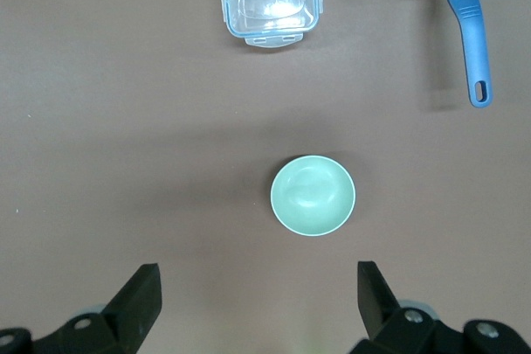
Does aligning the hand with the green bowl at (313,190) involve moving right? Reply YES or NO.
YES.
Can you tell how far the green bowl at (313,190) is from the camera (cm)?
58.8 cm.
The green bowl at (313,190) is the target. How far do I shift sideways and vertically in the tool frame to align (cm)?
6.9 cm to the right, 6.6 cm down.
